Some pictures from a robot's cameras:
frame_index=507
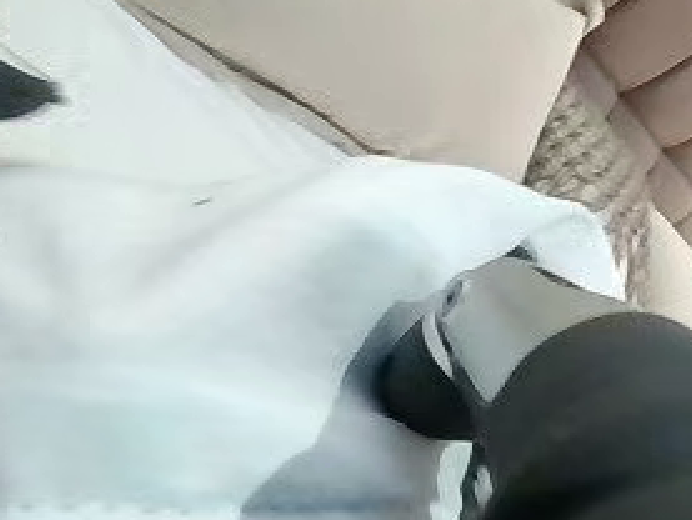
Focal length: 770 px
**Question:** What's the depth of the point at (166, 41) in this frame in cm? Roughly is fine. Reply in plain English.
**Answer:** The picture puts the point at (166, 41) at a depth of 71cm.

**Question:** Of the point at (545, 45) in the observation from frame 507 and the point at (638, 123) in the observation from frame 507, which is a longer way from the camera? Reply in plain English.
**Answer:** Of the point at (545, 45) in the observation from frame 507 and the point at (638, 123) in the observation from frame 507, the more distant from the viewpoint is the point at (638, 123) in the observation from frame 507.

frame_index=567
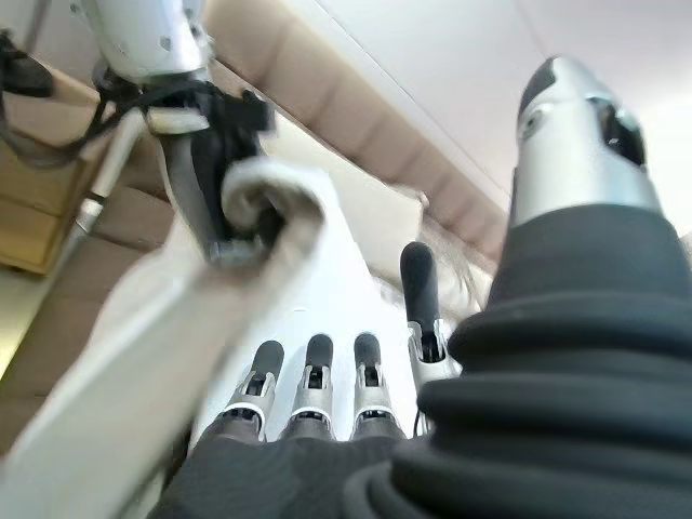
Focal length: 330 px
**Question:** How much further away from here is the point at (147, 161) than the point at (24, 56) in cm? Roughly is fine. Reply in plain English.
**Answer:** The range offset of the point at (147, 161) beyond the point at (24, 56) is 22cm.

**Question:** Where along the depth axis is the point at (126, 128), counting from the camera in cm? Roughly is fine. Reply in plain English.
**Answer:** The distance from the camera to the point at (126, 128) comes out to 96cm.

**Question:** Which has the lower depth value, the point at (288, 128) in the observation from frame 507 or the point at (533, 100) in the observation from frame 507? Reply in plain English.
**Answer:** Comparing the point at (288, 128) in the observation from frame 507 and the point at (533, 100) in the observation from frame 507, the smaller distance from the camera belongs to the point at (288, 128) in the observation from frame 507.

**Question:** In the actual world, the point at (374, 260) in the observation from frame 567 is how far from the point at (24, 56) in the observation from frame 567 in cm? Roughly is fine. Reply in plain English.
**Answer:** Measured in 3D, the distance from the point at (374, 260) in the observation from frame 567 to the point at (24, 56) in the observation from frame 567 is 94cm.

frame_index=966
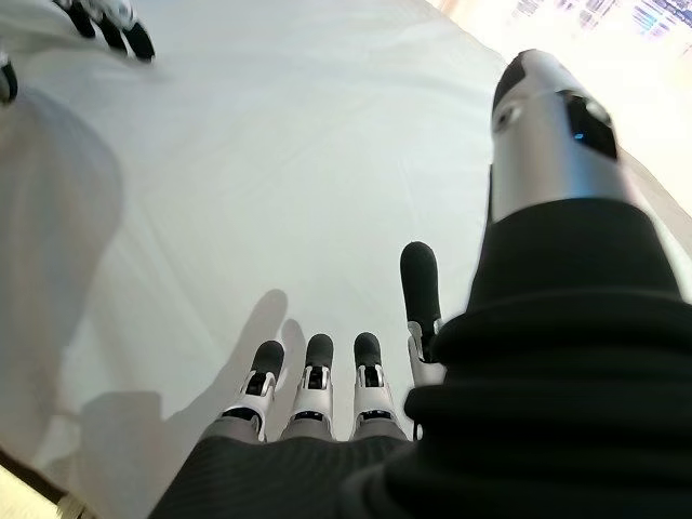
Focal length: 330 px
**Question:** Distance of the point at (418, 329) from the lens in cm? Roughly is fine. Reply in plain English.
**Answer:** From where the picture was taken, the point at (418, 329) is about 12cm away.

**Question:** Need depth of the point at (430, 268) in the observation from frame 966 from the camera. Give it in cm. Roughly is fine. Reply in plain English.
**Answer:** In camera coordinates, the point at (430, 268) in the observation from frame 966 has a depth of 12cm.

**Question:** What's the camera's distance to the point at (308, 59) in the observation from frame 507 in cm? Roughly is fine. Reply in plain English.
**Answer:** The picture puts the point at (308, 59) in the observation from frame 507 at a depth of 79cm.

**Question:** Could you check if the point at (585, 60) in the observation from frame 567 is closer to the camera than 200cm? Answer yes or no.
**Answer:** yes

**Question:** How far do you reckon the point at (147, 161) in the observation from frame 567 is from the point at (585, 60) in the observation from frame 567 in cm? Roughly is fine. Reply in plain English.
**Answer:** The estimated distance from the point at (585, 60) in the observation from frame 567 to the point at (147, 161) in the observation from frame 567 is 156cm.

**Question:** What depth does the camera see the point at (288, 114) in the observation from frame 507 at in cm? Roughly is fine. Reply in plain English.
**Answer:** The point at (288, 114) in the observation from frame 507 appears at a camera distance of 81cm.

